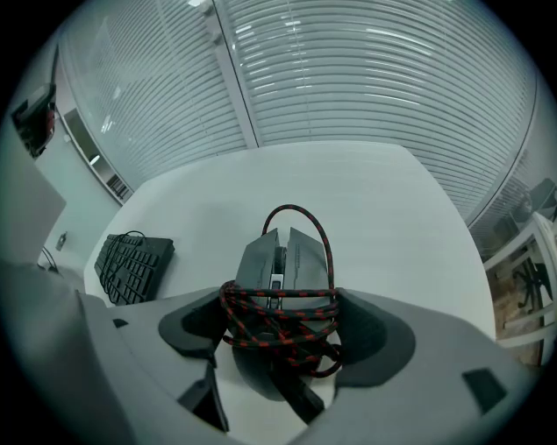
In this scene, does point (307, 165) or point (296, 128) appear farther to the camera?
point (296, 128)

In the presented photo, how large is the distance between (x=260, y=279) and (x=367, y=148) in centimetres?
34.9

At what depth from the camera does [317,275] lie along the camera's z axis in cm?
10.1

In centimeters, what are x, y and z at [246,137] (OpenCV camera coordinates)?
(-9.2, -24.3, 33.2)

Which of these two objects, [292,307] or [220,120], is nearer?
[292,307]

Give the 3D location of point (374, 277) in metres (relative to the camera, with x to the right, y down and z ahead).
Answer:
(0.095, 0.054, 0.109)

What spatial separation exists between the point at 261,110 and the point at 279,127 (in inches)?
2.60

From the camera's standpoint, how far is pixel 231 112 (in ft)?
0.982

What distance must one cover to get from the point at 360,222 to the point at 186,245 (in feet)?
0.825

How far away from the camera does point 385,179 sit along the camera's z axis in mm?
184

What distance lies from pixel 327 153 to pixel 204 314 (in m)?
0.324

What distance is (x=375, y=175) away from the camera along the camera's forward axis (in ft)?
0.632

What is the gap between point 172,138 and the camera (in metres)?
0.374

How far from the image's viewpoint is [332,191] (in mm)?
189

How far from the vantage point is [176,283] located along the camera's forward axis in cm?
14.6

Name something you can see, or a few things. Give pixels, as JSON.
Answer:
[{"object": "red-black cable", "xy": [280, 294]}]

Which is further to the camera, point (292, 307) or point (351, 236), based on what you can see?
point (351, 236)

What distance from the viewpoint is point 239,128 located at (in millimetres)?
328
